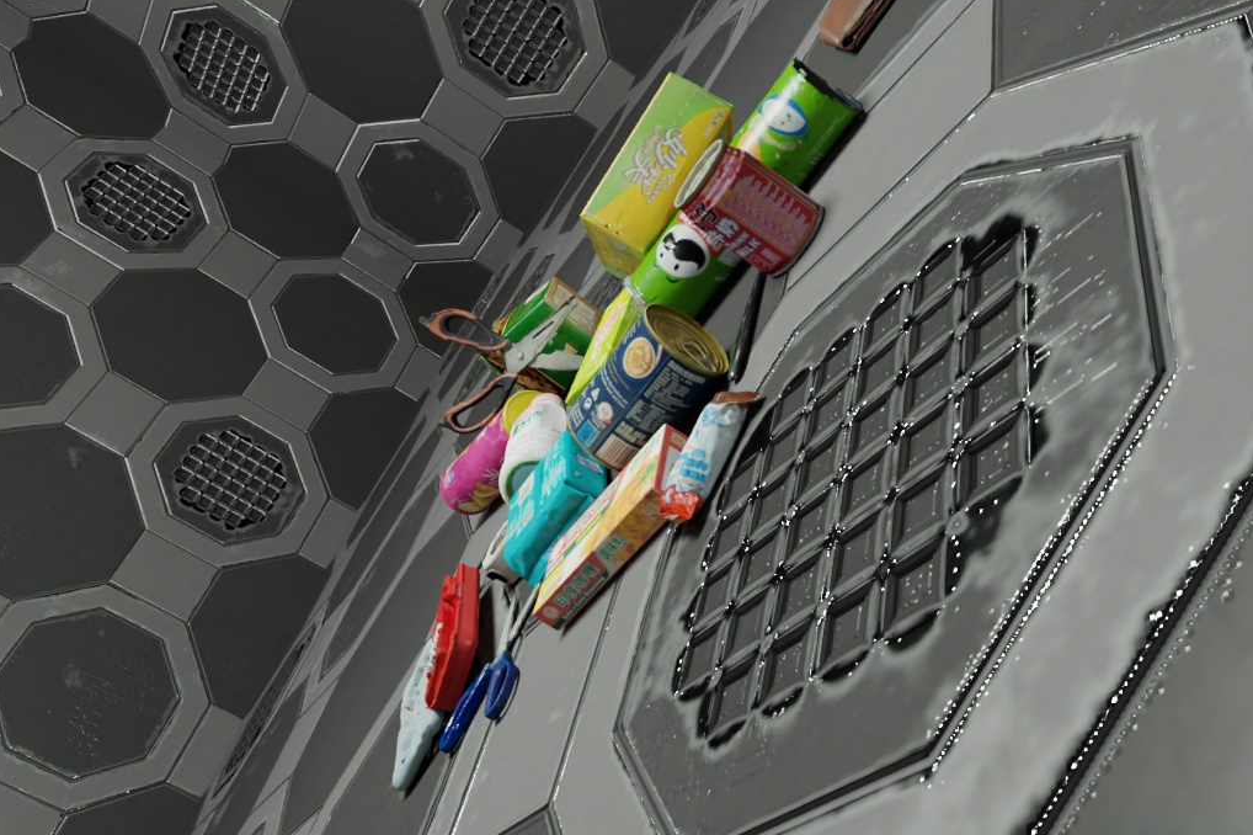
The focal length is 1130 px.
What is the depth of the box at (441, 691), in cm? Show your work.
Edges: (478, 569), (397, 790)
True size across the view ≈ 21.7 cm
Size in the image = √((478 - 397)² + (790 - 569)²) = 235 px
Depth = focal length × true size / size in the image = 1130 × 21.7 / 235 = 104.3 cm
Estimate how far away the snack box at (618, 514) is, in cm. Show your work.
Edges: (685, 440), (532, 609)
True size across the view ≈ 16.4 cm
Size in the image = √((685 - 532)² + (609 - 440)²) = 228 px
Depth = focal length × true size / size in the image = 1130 × 16.4 / 228 = 81.3 cm
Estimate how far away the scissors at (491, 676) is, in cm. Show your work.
Edges: (539, 589), (437, 745)
True size across the view ≈ 15.2 cm
Size in the image = √((539 - 437)² + (745 - 589)²) = 186 px
Depth = focal length × true size / size in the image = 1130 × 15.2 / 186 = 92.3 cm
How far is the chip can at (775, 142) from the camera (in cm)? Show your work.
Edges: (822, 77), (644, 305)
True size across the view ≈ 24.1 cm
Size in the image = √((822 - 644)² + (305 - 77)²) = 289 px
Depth = focal length × true size / size in the image = 1130 × 24.1 / 289 = 94.2 cm
